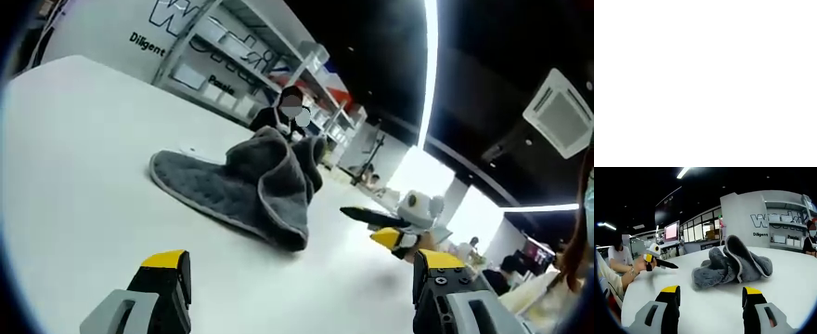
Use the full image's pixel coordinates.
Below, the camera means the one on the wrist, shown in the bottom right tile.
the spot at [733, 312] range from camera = 11.8 centimeters
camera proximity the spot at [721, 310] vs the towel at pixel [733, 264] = the spot at [721, 310]
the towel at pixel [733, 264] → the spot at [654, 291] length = 28.7 centimeters
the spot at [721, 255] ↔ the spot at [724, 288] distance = 10.4 centimeters
